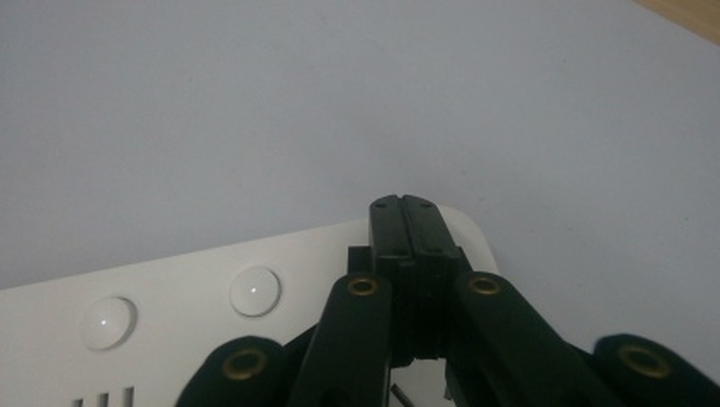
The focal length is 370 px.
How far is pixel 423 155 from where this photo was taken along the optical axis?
0.16m

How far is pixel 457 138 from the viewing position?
0.17 meters

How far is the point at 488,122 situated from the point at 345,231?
0.10 metres

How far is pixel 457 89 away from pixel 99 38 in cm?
18.7

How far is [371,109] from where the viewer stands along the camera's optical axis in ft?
0.57

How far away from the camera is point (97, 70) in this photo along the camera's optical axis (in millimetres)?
182

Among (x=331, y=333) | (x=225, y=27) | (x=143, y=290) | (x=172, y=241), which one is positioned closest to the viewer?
(x=331, y=333)

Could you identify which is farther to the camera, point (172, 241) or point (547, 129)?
point (547, 129)

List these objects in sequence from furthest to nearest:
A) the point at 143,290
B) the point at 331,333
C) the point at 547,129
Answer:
the point at 547,129, the point at 143,290, the point at 331,333

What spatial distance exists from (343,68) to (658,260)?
16.0 centimetres

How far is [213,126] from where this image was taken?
0.17m

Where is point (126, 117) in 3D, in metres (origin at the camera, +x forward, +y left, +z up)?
(0.170, 0.108, 0.040)

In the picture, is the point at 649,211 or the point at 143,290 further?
the point at 649,211

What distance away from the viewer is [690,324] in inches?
5.36

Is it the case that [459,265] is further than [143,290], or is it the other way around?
[143,290]

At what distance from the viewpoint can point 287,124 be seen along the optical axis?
0.17 metres

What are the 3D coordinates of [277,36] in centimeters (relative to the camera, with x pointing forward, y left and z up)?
(19.2, 4.2, 8.8)

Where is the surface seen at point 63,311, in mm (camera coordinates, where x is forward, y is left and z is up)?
(104, 84, -30)

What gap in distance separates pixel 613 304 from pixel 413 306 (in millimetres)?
108

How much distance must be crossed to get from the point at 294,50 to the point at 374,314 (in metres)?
0.16

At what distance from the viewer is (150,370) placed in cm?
9.8

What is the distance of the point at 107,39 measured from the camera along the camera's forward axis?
191 millimetres

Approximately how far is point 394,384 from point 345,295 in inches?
1.23
